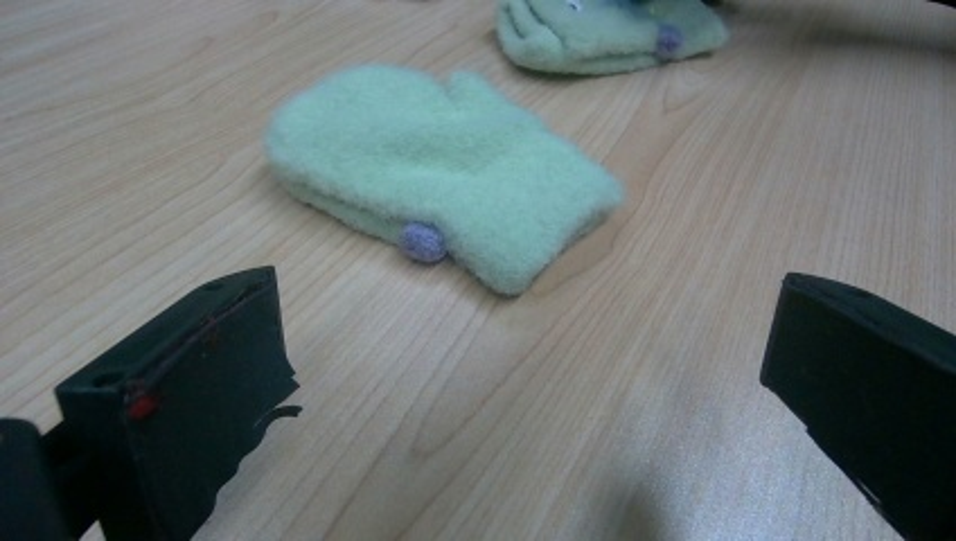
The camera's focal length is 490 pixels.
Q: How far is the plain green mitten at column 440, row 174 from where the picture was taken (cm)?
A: 15.8 cm, roughly.
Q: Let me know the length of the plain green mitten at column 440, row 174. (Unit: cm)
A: About 10.6 cm, I think.
